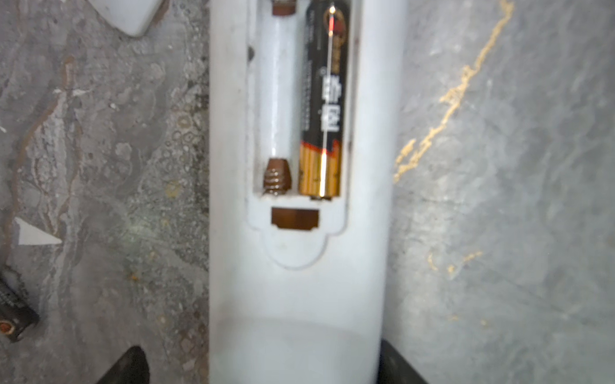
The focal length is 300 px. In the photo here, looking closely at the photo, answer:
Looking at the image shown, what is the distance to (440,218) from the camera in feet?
0.315

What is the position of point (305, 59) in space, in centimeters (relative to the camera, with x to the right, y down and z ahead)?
(-0.1, -3.1, 7.5)

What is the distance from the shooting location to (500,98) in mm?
92

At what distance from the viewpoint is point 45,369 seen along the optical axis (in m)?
0.103

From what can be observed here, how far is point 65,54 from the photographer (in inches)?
3.46

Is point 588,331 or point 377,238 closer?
point 377,238

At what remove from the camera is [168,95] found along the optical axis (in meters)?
0.090

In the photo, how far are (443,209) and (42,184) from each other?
135 millimetres

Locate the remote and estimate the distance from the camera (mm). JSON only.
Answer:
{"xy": [300, 307], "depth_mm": 79}

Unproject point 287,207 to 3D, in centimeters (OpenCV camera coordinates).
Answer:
(-0.6, 0.4, 7.7)

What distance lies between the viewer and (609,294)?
0.099 m

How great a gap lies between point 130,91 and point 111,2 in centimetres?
2.5

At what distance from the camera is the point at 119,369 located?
0.242ft

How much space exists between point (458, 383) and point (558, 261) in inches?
1.75

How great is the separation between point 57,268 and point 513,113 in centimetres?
15.5

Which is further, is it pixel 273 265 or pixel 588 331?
pixel 588 331

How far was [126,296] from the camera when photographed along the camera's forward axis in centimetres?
9.9
